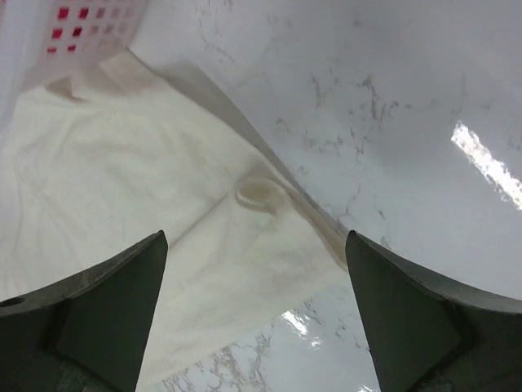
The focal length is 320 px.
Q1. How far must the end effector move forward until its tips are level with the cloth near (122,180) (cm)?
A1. Still 10.6 cm.

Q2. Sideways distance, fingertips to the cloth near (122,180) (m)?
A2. From here, 0.113 m left.

